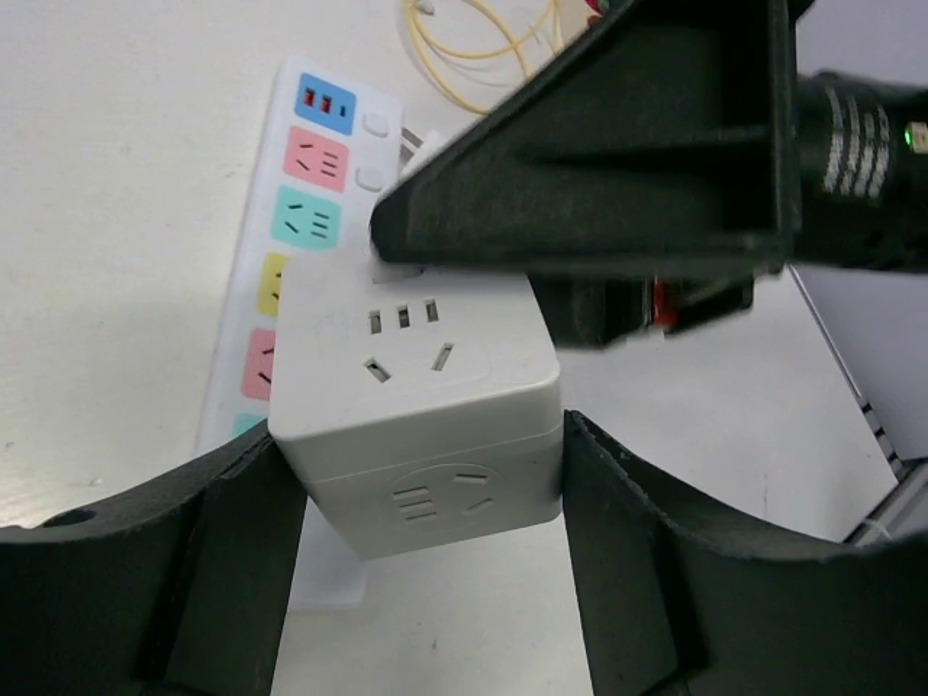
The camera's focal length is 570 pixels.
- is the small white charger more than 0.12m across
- no
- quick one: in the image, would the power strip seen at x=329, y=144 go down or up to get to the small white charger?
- down
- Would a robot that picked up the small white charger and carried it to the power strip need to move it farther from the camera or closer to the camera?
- farther
